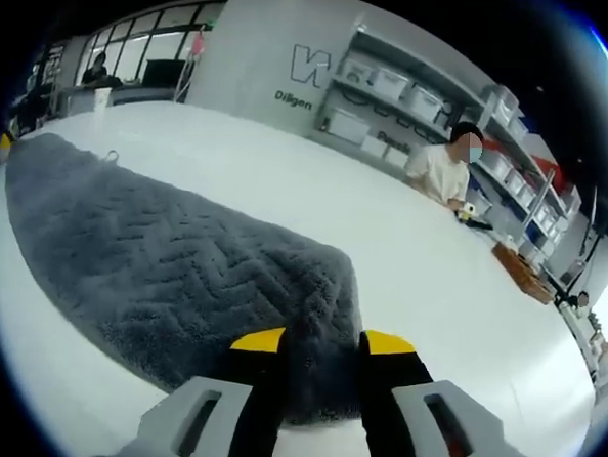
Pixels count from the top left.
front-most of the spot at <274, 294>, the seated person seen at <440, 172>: spot at <274, 294>
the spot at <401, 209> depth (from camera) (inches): 19.6
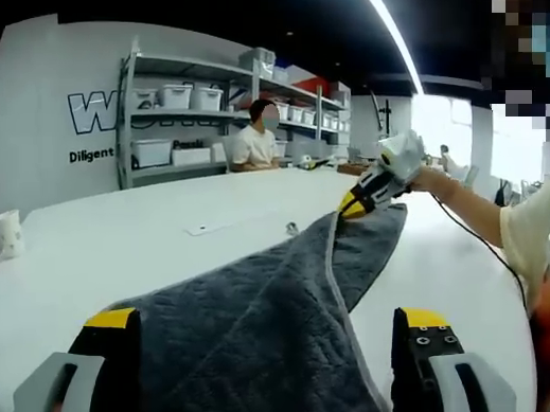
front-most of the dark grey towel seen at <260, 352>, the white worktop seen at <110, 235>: dark grey towel
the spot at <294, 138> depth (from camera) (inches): 167.6
